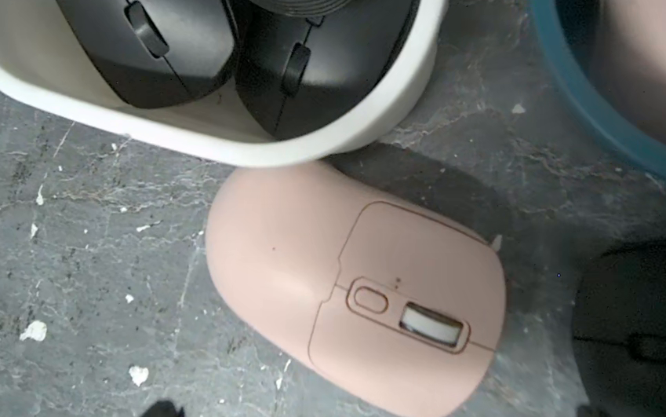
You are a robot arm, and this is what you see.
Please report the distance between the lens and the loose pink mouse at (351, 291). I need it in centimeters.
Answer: about 16.2 centimeters
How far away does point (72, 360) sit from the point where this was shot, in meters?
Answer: about 0.234 meters
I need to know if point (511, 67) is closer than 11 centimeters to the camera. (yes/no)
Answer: no
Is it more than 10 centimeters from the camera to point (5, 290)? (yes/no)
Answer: yes
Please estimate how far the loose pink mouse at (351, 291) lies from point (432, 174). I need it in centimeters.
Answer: about 5.3 centimeters
